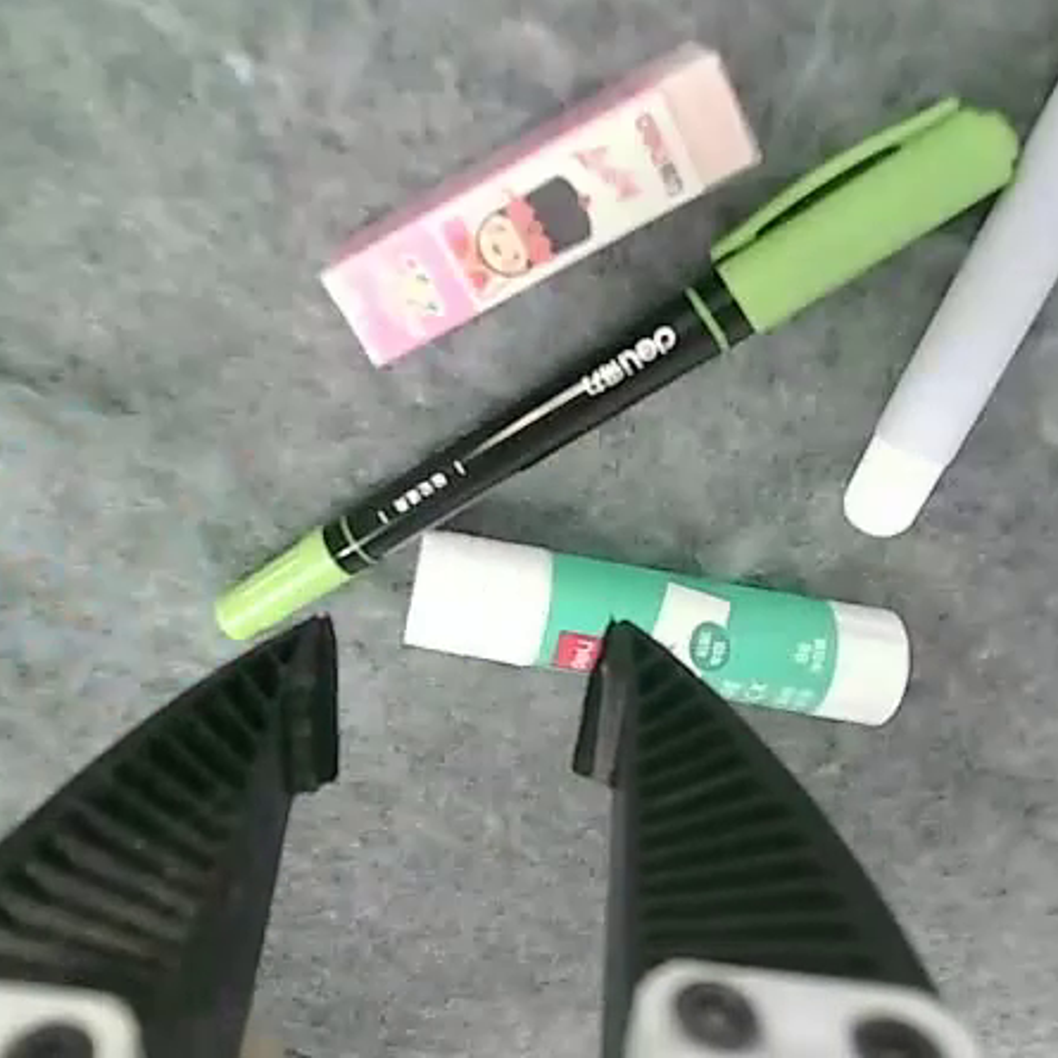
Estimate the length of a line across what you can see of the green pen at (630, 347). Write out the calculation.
Real span ≈ 13.5 cm
Edges: (245, 576), (1006, 125)
Apparent span = √((1006 − 245)² + (576 − 125)²) = 885 px
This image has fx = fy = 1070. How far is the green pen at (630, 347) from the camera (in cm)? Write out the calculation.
Distance from the camera = focal length × real span ÷ apparent span = 1070 × 13.5 ÷ 885 = 16.3 cm
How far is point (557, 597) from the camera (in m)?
0.17
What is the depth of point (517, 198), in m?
0.14
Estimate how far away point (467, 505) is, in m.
0.17
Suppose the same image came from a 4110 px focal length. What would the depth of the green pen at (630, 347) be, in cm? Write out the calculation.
Distance from the camera = focal length × real span ÷ apparent span = 4110 × 13.5 ÷ 885 = 62.7 cm
